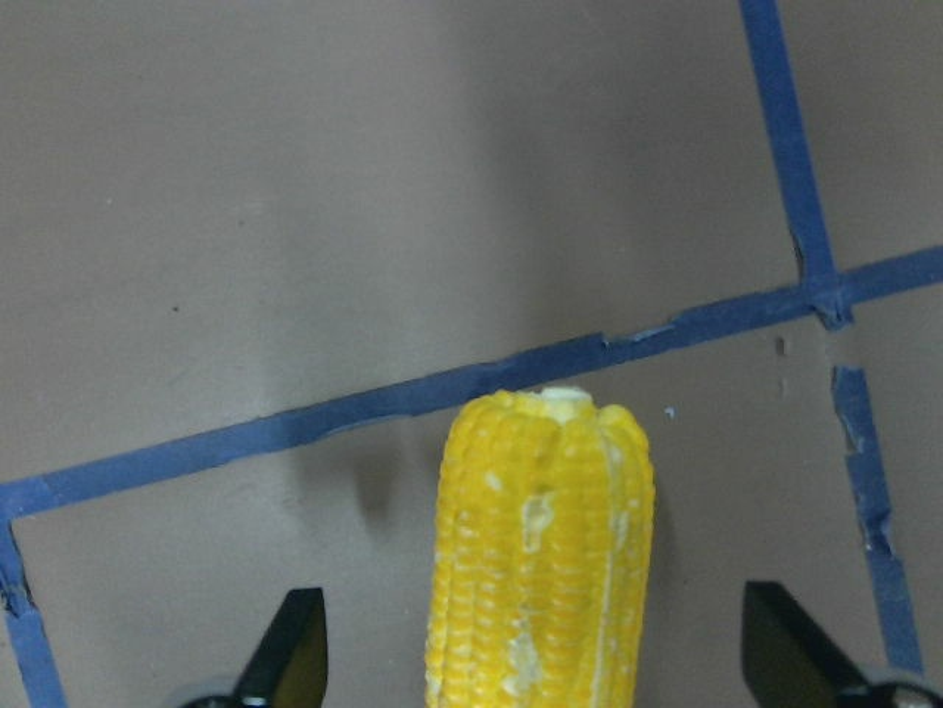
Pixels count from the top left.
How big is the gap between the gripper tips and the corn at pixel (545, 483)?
about 3.4 cm
